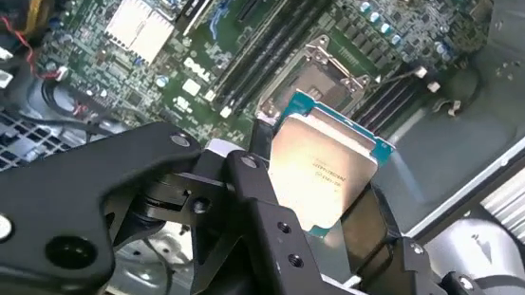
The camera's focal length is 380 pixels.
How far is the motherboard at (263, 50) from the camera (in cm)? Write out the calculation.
Physical span ≈ 40.4 cm
Endpoints: (41, 50), (476, 50)
Span in pixels = 476 − 41 = 435 px
Depth = focal length × physical span ÷ span in pixels = 380 × 40.4 ÷ 435 = 35.3 cm
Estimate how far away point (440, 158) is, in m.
0.32
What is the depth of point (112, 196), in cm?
7.7
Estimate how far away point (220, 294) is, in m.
0.07
